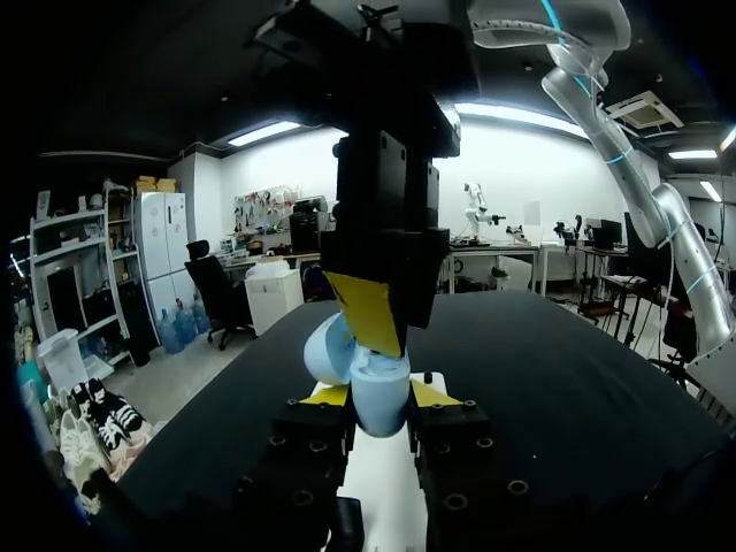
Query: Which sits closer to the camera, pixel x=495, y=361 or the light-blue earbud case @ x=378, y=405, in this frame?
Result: Pretty sure it's the light-blue earbud case @ x=378, y=405.
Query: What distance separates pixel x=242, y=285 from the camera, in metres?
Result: Its depth is about 2.161 m.
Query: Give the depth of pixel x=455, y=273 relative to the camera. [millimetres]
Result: I'd say 2693 mm.
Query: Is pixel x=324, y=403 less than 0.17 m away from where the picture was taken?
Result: yes
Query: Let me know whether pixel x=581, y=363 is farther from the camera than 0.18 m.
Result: yes
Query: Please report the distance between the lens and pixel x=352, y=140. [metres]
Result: Somewhere near 0.061 m.
